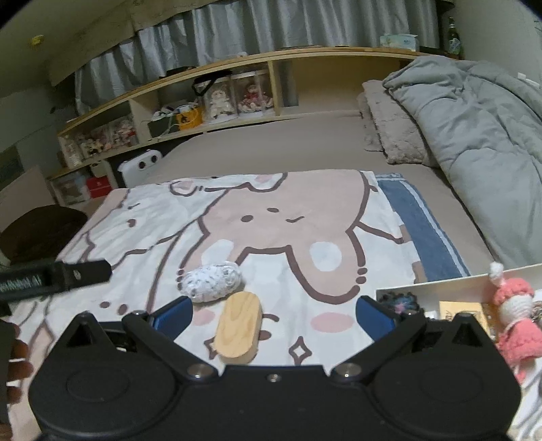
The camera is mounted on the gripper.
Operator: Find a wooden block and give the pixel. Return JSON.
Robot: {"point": [239, 324]}
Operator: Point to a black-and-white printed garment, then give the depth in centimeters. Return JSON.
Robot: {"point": null, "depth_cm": null}
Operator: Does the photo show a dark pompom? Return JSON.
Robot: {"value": true}
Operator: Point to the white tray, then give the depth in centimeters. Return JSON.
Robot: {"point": [457, 282], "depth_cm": 21.6}
